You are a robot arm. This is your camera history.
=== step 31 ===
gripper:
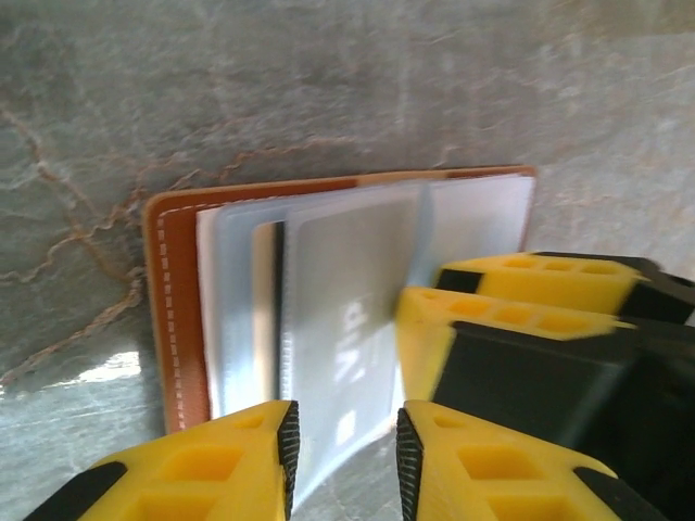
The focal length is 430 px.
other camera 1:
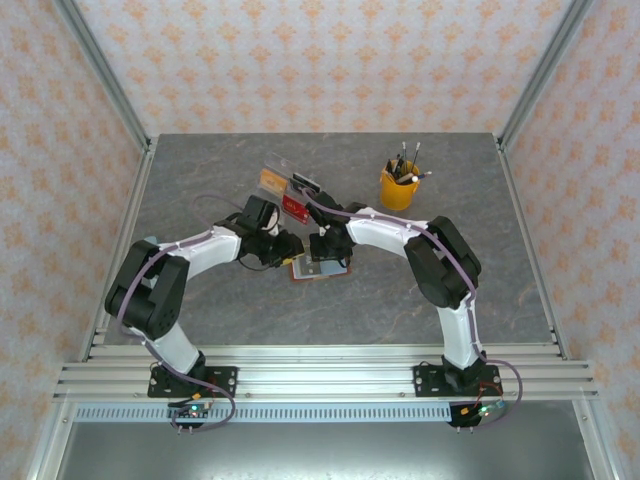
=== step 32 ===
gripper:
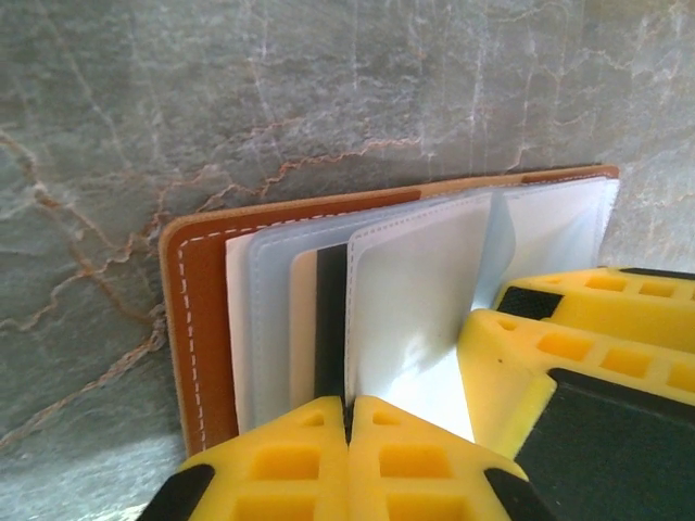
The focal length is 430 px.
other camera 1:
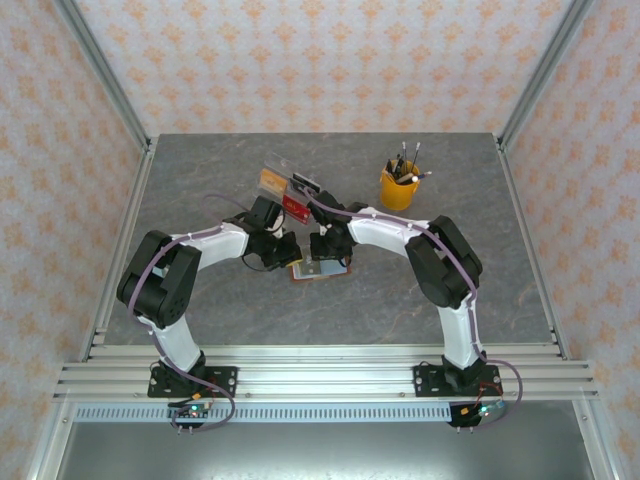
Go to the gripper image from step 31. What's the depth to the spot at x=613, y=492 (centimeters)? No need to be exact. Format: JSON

{"value_cm": 6}

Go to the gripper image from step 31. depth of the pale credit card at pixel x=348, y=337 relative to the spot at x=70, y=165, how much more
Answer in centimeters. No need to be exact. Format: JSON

{"value_cm": 5}

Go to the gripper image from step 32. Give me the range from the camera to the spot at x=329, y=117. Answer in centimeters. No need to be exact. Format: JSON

{"value_cm": 9}

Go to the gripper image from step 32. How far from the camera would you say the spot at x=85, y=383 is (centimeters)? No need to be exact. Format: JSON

{"value_cm": 8}

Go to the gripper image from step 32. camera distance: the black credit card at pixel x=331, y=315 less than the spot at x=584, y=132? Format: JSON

{"value": true}

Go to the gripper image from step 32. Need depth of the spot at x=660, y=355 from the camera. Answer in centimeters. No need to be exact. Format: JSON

{"value_cm": 9}

